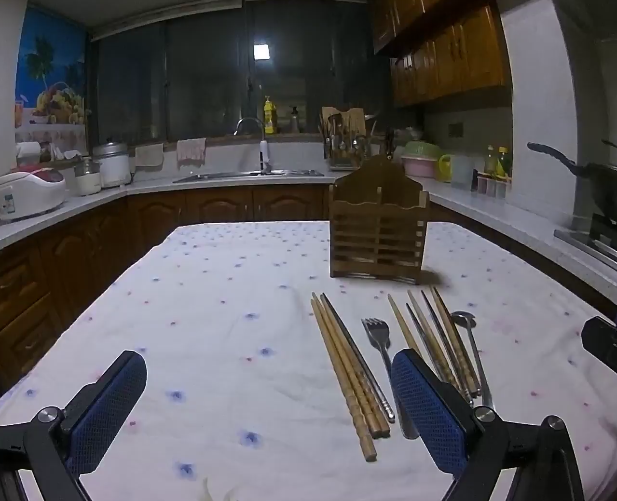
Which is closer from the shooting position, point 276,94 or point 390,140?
point 390,140

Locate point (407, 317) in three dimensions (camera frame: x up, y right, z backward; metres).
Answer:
(-0.079, 0.122, -0.342)

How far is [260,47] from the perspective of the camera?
1821 millimetres

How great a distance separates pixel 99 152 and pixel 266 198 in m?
1.15

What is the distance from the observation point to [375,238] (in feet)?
1.39

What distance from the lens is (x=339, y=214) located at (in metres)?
0.42

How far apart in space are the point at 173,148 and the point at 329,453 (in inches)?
82.06

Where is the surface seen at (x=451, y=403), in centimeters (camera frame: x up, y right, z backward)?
(-4.3, 4.3, -7.1)

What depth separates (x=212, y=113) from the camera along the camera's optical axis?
192.6cm

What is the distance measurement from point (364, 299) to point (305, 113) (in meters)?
1.91

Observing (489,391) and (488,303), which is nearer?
(489,391)

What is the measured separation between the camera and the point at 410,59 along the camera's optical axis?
151.7 cm

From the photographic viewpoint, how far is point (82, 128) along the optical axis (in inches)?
66.36

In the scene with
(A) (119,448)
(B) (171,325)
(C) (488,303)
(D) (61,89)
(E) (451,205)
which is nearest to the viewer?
(A) (119,448)

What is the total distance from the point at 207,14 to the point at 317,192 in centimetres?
175.3

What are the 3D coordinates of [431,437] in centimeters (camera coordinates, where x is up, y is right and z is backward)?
(-5.4, 3.9, -7.1)

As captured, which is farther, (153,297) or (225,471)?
(153,297)

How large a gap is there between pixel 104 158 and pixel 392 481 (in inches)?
78.04

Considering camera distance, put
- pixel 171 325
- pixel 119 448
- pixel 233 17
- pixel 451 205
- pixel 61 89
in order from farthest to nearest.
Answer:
pixel 233 17 > pixel 61 89 > pixel 451 205 > pixel 171 325 > pixel 119 448

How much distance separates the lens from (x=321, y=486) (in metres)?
0.14

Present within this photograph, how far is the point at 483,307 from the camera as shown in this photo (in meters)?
0.35

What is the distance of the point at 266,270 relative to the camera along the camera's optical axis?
46.7cm

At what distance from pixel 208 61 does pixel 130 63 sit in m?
0.68
